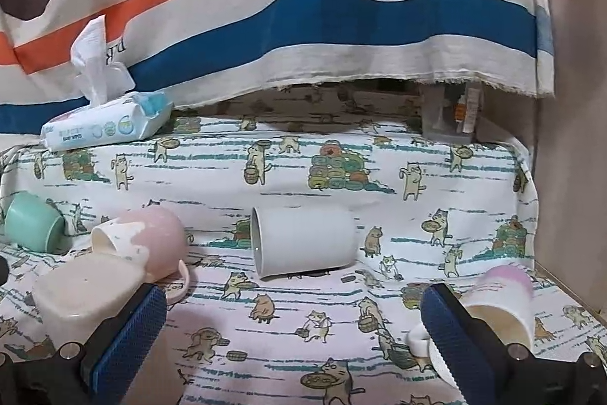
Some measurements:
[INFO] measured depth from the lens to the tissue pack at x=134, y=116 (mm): 368
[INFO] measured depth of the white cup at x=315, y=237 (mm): 325
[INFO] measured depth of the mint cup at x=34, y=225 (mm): 354
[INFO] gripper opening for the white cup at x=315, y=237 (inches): 2.9
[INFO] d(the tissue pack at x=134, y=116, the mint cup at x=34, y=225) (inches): 9.7
